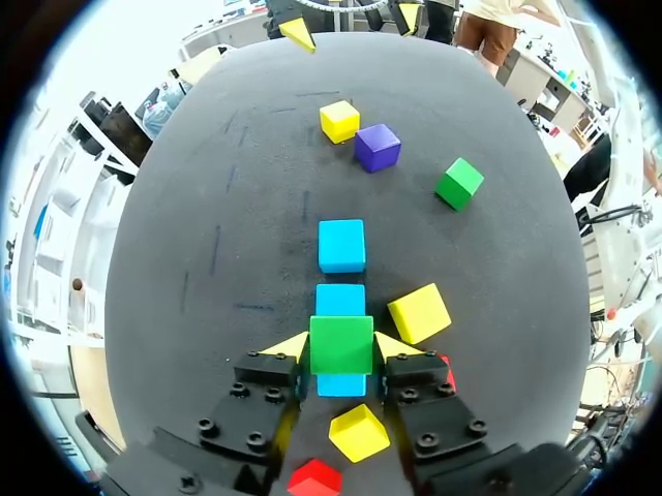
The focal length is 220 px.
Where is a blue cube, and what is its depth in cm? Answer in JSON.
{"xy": [341, 255], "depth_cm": 14.0}
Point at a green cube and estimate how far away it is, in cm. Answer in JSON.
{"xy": [341, 340], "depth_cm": 9.8}
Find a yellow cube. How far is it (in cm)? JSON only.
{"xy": [419, 314], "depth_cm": 12.8}
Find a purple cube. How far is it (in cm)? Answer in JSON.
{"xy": [378, 145], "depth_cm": 16.7}
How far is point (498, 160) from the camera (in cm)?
19.9
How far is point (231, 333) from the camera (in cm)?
15.5
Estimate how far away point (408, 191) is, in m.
0.19
